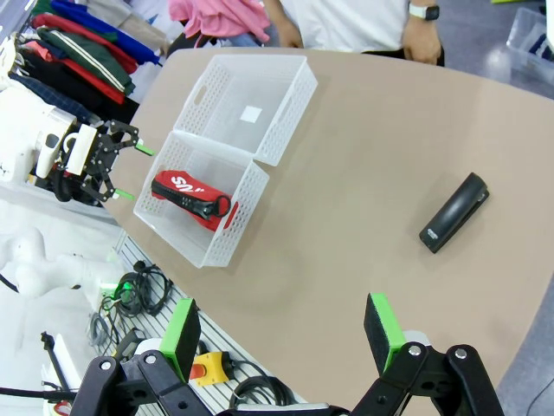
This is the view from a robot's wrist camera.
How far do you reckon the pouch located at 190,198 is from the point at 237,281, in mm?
174 mm
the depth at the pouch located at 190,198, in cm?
55.0 cm
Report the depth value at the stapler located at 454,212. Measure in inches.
14.0 in
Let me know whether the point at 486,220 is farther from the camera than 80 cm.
No
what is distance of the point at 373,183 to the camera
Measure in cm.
47.6 cm
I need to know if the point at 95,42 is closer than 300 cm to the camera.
Yes
